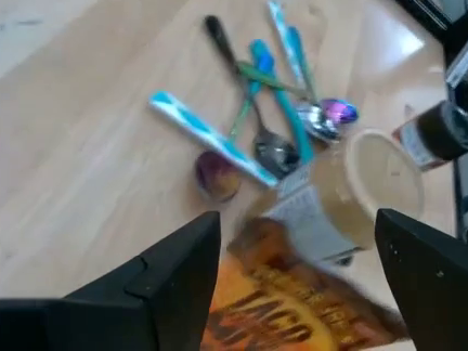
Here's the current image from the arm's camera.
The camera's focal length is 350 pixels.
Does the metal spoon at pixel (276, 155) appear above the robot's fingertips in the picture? yes
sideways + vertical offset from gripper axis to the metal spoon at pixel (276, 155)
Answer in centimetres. left 0.1cm, then down 3.6cm
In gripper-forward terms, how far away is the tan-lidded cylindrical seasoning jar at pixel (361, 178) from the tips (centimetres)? about 5.1cm
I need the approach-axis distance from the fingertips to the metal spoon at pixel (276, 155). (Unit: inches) about 6.5in
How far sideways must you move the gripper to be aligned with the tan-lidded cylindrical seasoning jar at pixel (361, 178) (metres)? right 0.034m
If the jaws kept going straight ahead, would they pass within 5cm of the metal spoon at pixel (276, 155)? yes
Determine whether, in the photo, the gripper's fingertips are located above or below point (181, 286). above
